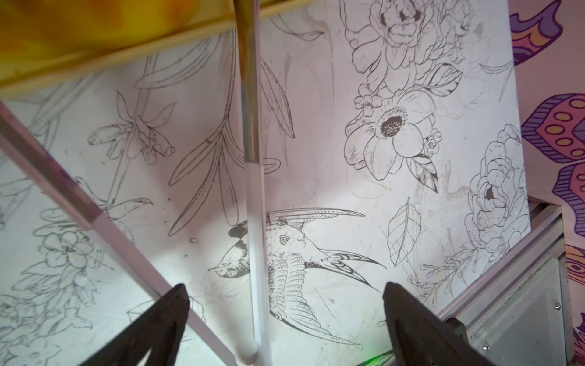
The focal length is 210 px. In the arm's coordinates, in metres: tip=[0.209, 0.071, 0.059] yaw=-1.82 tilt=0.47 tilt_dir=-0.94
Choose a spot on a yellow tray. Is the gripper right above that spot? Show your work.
Yellow tray: pixel (216, 22)
Spot straight below the gripper: (265, 247)
Offset right in the picture ~ -0.028 m
Offset up in the picture ~ 0.130 m
Picture right, in the arm's axes = (cos(yaw), sin(yaw)) = (cos(-1.82), sin(-1.82)) = (-0.247, -0.969)
Picture up, in the arm's axes = (-sin(yaw), cos(yaw)) = (0.969, -0.247)
Move = offset right * picture right + offset up * picture up = -0.028 * (-0.247, -0.969) + 0.130 * (0.969, -0.247) = (0.133, -0.005) m
Goal = tip + move = (0.209, 0.071) + (0.133, -0.005) = (0.342, 0.066) m
Distance to move = sqrt(0.133**2 + (-0.005)**2) = 0.133 m
Lined up (within 0.02 m)? 0.133 >= 0.02, so no
